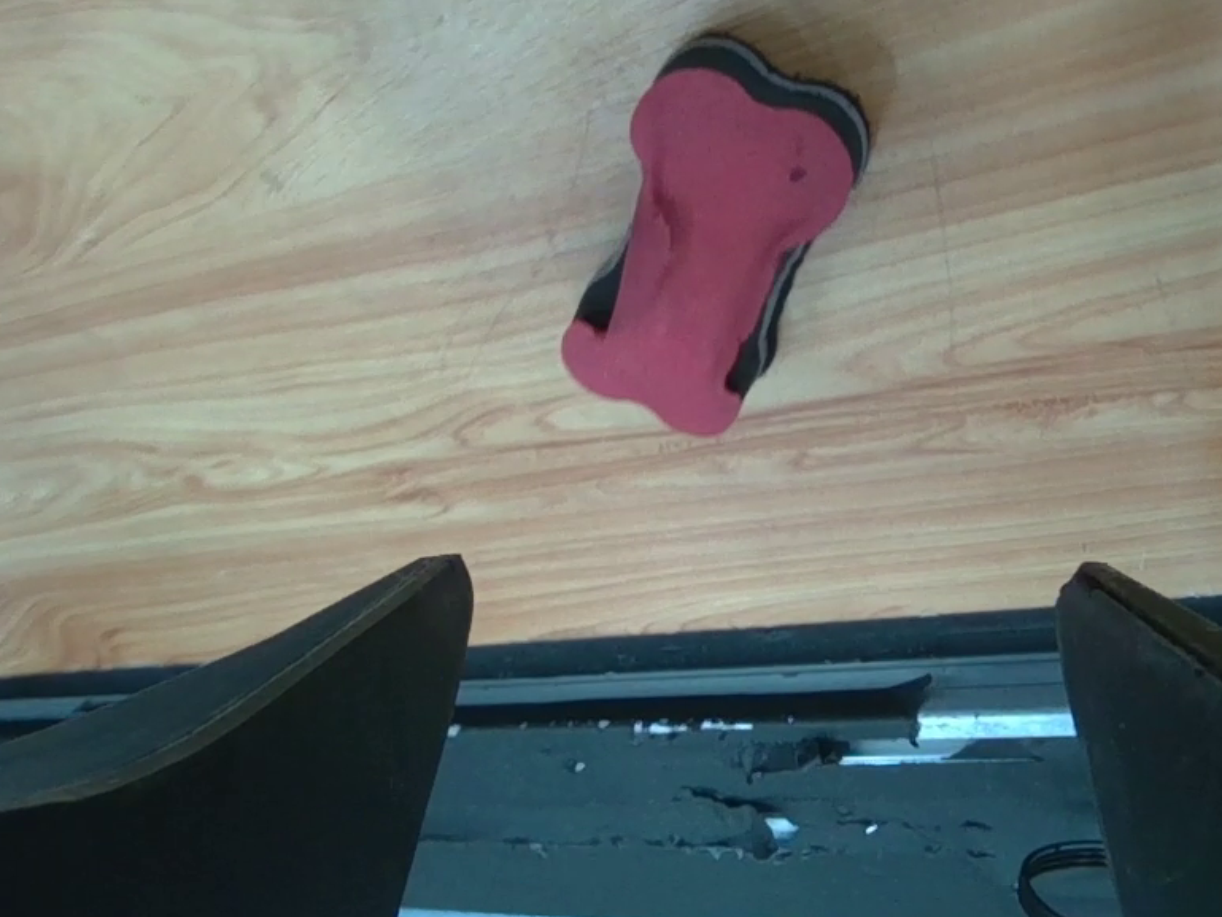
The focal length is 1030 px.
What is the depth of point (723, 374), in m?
0.19
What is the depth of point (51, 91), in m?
0.21
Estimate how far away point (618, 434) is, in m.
0.24
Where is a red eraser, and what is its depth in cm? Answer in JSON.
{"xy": [749, 135], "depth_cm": 16.5}
